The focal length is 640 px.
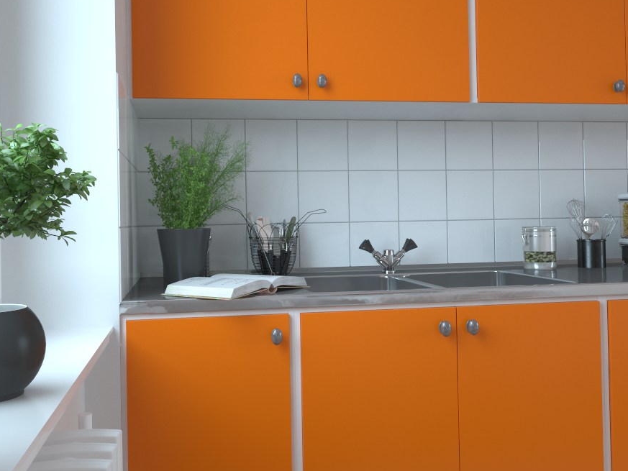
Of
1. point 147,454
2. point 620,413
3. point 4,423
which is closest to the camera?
point 4,423

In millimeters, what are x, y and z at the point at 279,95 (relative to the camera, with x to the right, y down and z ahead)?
(-104, -418, 1894)

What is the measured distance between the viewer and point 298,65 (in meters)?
1.90

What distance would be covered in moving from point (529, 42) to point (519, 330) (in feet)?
3.10

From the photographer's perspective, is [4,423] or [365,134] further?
[365,134]

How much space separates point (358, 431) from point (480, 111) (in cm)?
117

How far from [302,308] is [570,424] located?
2.61ft

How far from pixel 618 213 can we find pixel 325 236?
117 cm

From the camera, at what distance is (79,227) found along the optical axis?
1491 mm

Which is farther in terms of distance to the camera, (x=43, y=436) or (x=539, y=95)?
(x=539, y=95)

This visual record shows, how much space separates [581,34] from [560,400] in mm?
1166

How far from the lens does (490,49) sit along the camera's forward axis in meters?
2.03

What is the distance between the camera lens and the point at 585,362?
1.76 m

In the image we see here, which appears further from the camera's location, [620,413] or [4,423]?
[620,413]

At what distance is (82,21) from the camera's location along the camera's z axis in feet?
4.87

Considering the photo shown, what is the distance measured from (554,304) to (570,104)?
0.74 metres

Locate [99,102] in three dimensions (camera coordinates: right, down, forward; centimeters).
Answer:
(-51, -32, 149)

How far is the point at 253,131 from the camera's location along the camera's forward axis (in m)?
2.24

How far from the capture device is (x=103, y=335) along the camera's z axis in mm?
1390

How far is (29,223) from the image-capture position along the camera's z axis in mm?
893

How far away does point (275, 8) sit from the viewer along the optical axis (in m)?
1.89

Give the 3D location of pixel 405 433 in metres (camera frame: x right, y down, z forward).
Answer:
(0.23, 0.51, 1.66)

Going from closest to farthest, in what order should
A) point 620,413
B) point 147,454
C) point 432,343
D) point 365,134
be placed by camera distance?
1. point 147,454
2. point 432,343
3. point 620,413
4. point 365,134
